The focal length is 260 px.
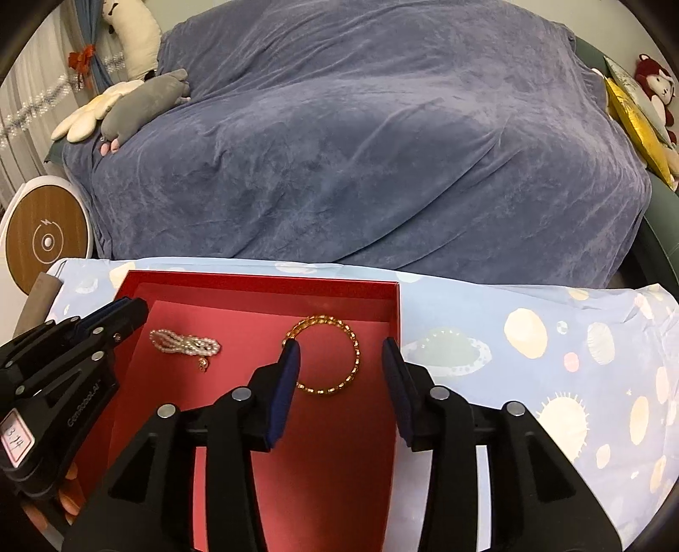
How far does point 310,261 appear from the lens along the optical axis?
70.4 centimetres

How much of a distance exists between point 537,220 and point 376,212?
42.9 cm

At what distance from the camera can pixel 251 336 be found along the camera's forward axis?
0.194m

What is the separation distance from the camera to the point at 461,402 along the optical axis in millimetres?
69

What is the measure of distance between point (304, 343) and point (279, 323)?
27 millimetres

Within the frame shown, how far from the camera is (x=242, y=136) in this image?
53.7 centimetres

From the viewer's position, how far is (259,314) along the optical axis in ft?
0.668

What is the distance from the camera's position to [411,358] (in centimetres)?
17.5

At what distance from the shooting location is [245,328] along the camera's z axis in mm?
198

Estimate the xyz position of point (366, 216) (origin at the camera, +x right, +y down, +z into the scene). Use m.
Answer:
(0.064, -0.140, 0.608)

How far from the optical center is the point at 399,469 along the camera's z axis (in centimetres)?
12.8

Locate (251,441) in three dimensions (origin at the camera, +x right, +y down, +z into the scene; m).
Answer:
(-0.026, 0.049, 0.063)

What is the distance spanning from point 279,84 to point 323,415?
2.957 feet

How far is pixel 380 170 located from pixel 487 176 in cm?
25.3

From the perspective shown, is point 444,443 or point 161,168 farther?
point 161,168

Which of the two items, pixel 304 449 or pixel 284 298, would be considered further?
pixel 284 298

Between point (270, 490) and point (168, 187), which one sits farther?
point (168, 187)
